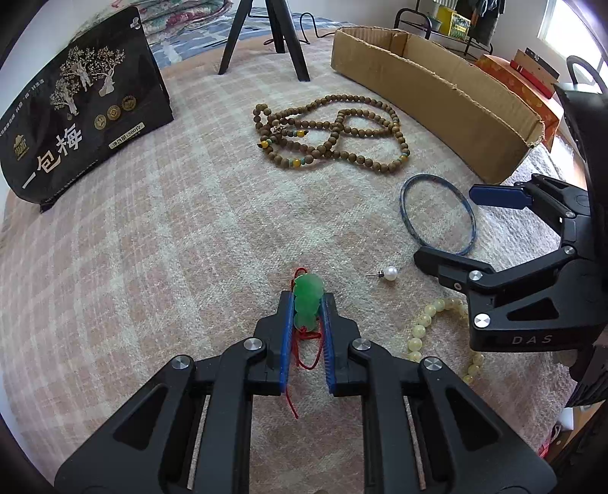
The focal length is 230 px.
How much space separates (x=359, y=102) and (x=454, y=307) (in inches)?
8.38

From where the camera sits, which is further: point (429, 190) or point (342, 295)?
point (429, 190)

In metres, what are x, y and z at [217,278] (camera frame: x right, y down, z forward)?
(-0.051, 0.023, 0.129)

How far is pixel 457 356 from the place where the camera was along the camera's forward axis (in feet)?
0.353

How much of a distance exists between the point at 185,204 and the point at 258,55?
308mm

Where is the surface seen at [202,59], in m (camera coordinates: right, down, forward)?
(-0.183, -0.325, 0.298)

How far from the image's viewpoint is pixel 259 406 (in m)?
0.098

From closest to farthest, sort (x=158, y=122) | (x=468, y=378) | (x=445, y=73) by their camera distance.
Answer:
1. (x=468, y=378)
2. (x=158, y=122)
3. (x=445, y=73)

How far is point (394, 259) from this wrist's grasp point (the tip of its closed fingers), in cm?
6.0

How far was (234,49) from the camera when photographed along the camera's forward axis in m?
0.311

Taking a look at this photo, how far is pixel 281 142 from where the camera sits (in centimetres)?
17.9

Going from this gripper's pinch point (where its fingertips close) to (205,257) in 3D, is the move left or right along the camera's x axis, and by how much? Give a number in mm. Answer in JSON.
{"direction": "left", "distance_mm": 60}

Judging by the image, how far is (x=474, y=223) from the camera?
150 mm

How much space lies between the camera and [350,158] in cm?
16.7

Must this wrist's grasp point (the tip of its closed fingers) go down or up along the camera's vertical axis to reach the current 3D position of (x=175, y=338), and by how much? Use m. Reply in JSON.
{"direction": "down", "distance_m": 0.022}

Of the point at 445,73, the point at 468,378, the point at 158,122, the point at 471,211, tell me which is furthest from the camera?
the point at 445,73

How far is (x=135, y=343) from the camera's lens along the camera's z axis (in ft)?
0.349

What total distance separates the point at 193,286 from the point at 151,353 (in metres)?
0.052

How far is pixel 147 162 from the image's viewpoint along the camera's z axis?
173mm

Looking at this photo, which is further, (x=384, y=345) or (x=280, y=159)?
(x=280, y=159)

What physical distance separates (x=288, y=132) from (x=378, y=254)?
124mm

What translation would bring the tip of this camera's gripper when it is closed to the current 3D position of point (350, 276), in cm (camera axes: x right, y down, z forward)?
(2.6, -1.4, 0.0)

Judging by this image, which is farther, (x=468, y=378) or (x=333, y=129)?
(x=333, y=129)

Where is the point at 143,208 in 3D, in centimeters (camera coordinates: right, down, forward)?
(-12.5, -2.4, 15.0)

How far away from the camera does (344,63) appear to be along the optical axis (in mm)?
226
